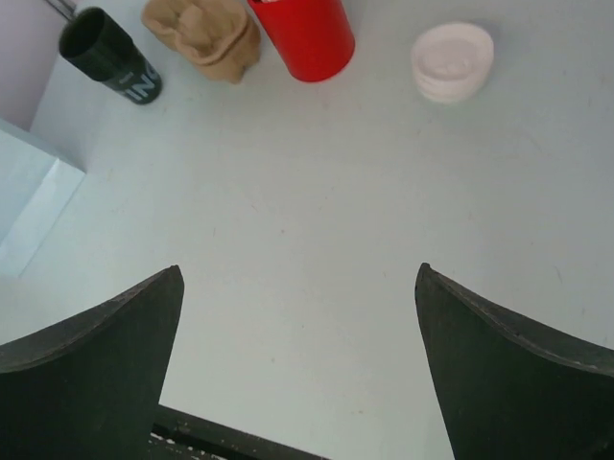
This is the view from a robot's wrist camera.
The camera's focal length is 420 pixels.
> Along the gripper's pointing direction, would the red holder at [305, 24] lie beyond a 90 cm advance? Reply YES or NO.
NO
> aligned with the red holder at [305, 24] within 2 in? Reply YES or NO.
NO
